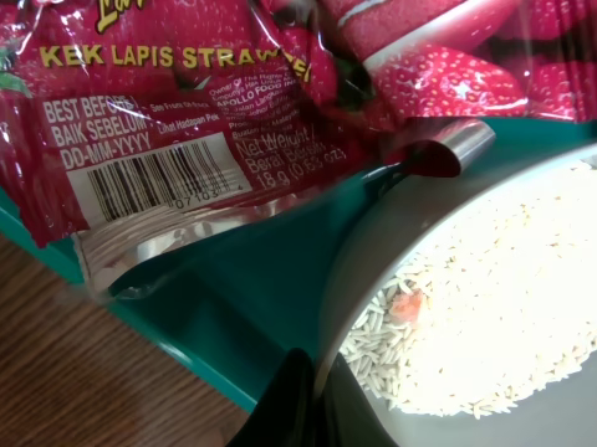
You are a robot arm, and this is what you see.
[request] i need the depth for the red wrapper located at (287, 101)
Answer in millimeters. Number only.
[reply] 86
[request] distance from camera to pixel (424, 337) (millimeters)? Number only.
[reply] 124
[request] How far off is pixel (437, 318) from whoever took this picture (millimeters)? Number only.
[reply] 123
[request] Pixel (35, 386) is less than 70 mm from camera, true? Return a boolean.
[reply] False
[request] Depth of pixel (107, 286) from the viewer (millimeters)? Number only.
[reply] 75
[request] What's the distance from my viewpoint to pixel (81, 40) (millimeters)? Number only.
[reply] 77
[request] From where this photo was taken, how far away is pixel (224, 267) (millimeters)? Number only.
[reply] 116
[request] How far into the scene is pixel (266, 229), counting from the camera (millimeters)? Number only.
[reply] 113
